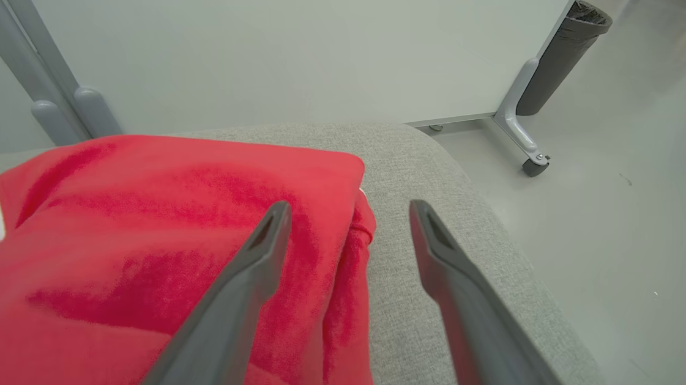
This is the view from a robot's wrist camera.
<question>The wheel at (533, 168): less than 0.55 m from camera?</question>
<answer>No</answer>
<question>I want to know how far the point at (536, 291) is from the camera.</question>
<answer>Approx. 0.181 m</answer>
